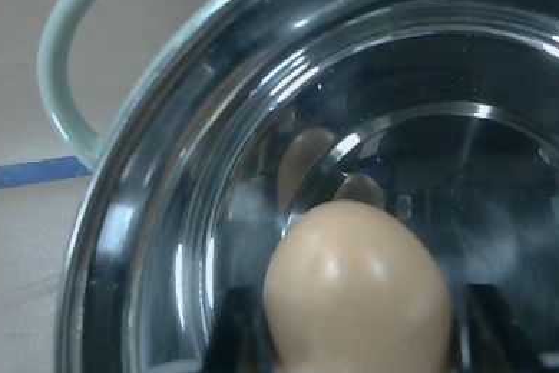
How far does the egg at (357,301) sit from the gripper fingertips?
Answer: About 0.8 cm from the egg at (357,301).
